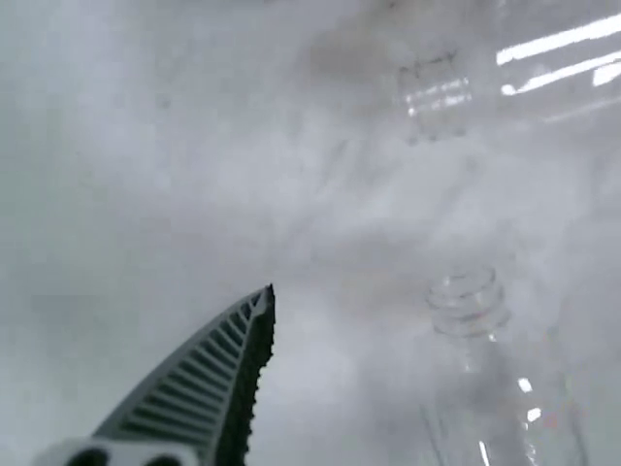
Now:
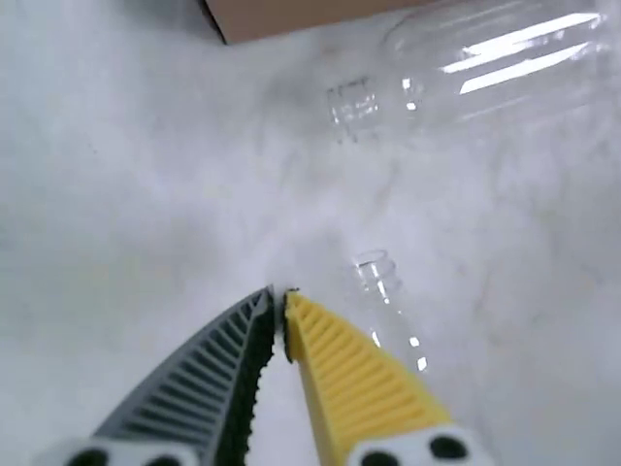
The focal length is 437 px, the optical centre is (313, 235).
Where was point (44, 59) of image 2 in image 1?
[15, 35]
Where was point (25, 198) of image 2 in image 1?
[6, 206]
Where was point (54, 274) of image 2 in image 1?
[47, 293]
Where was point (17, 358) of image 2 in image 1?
[14, 385]
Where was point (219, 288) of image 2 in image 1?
hidden
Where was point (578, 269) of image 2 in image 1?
out of view
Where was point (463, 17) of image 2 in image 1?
out of view
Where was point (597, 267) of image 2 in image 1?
out of view
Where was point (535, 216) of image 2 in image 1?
out of view
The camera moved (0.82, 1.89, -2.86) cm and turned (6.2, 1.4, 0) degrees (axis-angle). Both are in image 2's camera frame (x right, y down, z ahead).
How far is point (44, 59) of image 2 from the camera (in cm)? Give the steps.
Same point in image 1: (15, 35)
Lens distortion: small
Without the rotation = (15, 35) rotated by (-6.2, -1.4, 0) degrees = (12, 87)
Disparity in x = 12 − 44 = -32 px
Pixels from centre = 12 − 313 = -301 px
Depth = (focal length × move right − pixels from centre × move ahead) / disparity = (437 × 0.82 − (-301) × (-2.86)) / (-32) = (358.34 − 860.86) / (-32) = -502.52 / (-32) = 15.7 cm
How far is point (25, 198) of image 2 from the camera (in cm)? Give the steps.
Same point in image 1: (6, 206)
Lens distortion: small
Without the rotation = (6, 206) rotated by (-6.2, -1.4, 0) degrees = (-10, 253)
Disparity in y = 253 − 198 = 55 px
Pixels from centre = 253 − 235 = 18 px
Depth = (focal length × move down − pixels from centre × move ahead) / disparity = (437 × 1.89 − 18 × (-2.86)) / 55 = (825.93 − (-51.48)) / 55 = 877.41 / 55 = 16.0 cm
